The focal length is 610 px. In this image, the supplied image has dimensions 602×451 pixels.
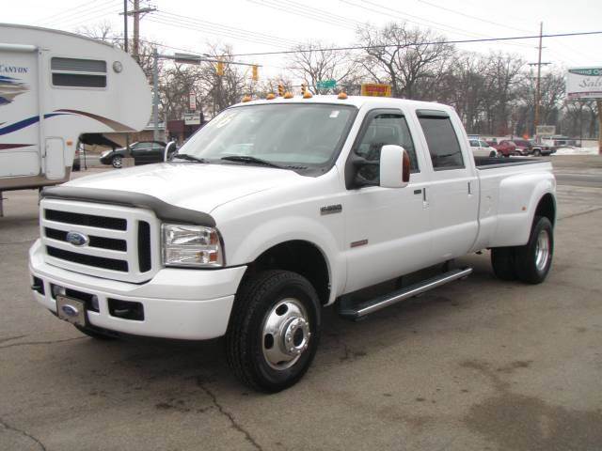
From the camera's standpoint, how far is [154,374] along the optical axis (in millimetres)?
4332

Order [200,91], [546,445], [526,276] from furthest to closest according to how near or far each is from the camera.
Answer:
[200,91] → [526,276] → [546,445]

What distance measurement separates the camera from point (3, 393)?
398cm

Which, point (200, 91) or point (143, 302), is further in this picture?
point (200, 91)

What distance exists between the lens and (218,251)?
11.6 ft

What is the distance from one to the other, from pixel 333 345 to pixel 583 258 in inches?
205

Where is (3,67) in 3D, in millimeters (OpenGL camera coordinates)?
(-4893, 2605, -10086)

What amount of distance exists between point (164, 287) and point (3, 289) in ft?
13.1

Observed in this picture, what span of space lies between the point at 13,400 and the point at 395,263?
9.57 ft

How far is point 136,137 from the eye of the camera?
53094 mm

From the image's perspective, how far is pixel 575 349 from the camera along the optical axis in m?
4.93

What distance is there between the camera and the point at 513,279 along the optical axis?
712cm

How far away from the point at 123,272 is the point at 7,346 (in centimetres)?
191

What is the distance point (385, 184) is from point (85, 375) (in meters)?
2.51

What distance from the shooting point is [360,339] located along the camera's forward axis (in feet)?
16.8

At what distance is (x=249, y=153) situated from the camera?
4762 mm

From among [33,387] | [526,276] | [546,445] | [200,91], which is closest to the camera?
[546,445]

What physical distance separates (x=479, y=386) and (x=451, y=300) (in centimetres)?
234

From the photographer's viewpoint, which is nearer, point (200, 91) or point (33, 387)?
point (33, 387)

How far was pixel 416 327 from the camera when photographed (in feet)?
18.0

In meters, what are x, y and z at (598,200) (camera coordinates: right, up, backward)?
(8.32, 0.70, -17.14)

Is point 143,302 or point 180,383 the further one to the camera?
point 180,383

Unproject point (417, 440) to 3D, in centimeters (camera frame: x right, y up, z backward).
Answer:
(65, -120, -342)
